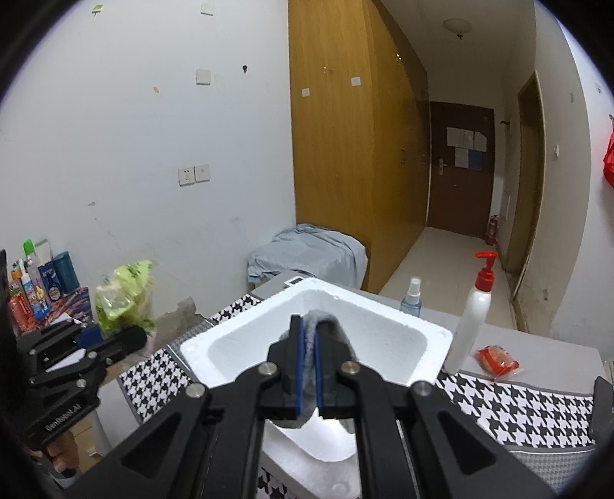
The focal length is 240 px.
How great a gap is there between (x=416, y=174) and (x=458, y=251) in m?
1.133

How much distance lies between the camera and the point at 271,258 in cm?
133.2

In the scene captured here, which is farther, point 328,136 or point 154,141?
point 328,136

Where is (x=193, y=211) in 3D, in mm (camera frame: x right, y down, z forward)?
(-563, -247, 1053)

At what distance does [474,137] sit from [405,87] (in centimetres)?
181.5

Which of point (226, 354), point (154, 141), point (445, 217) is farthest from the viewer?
point (445, 217)

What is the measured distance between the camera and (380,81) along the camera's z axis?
1115 millimetres

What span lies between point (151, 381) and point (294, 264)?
38.91 inches

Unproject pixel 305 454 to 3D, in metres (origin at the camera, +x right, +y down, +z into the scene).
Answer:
(-0.001, 0.107, 0.097)

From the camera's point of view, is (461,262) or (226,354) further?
(461,262)

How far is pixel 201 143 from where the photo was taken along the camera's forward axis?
97.5 cm

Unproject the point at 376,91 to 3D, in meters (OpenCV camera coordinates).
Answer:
(0.413, -1.010, 1.092)

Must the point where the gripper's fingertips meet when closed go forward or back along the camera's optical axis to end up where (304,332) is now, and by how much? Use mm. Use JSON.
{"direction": "back", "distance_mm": 24}

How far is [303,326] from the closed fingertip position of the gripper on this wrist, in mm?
22

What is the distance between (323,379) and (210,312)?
134.4 cm

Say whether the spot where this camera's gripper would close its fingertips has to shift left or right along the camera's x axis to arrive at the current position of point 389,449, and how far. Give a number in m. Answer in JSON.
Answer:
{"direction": "right", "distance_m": 0.019}

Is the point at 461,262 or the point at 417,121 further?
the point at 461,262

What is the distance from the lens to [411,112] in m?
1.803

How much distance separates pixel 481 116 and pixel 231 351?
13.075 ft

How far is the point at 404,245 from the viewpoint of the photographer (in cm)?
233.5

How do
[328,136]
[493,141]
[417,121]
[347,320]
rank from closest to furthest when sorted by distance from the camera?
[347,320] → [328,136] → [417,121] → [493,141]

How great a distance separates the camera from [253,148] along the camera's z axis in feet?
4.079

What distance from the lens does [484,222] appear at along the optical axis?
111.66 inches

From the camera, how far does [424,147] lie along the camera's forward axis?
2553 millimetres

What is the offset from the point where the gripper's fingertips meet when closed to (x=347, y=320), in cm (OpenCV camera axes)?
(4.2, 2.7, 11.6)

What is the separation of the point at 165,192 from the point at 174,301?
0.544 metres

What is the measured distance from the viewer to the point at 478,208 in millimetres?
2832
